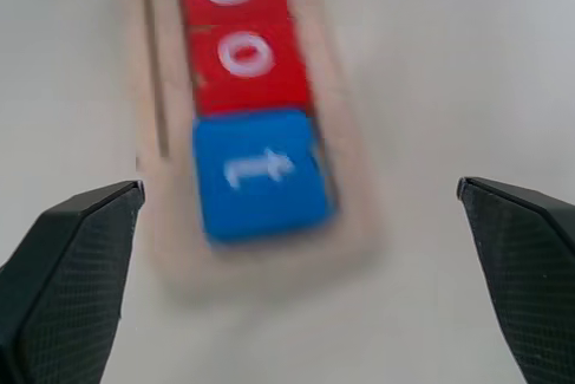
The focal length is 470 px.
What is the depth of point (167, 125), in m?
0.13
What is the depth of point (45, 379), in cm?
6.1
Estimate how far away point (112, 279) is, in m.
0.09
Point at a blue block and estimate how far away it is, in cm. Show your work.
Location: (261, 183)
Edge pixels: (253, 113), (270, 234)
Span in pixels = √((270 - 253)² + (234 - 113)²) = 122 px
Actual span ≈ 3.2 cm
Depth = focal length × actual span / span in pixels = 470 × 3.2 / 122 = 12.3 cm
